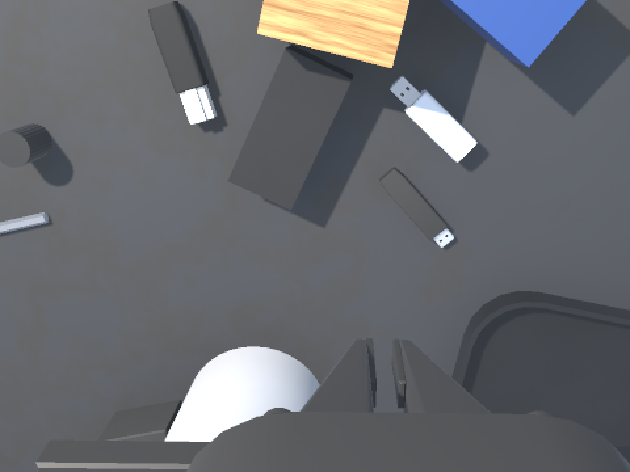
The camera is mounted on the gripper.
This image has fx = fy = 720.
### What's the camera depth reading for the block located at (290, 126)? (Unit: centimeters) Digits only.
31.4

### Estimate the distance between the camera and the plug located at (433, 119). (Unit: centimeters) Digits only.
32.0

### Is the distance from the camera to point (242, 169) smaller than the distance from the camera to point (210, 353)? Return a boolean.
True

### What distance separates point (194, 147) from the camera? (Unit: centimeters) Digits only.
34.6

### In the actual world, the block located at (290, 126) is how far from the plug located at (433, 119)? (Unit: centimeters) Digits only.
6.4

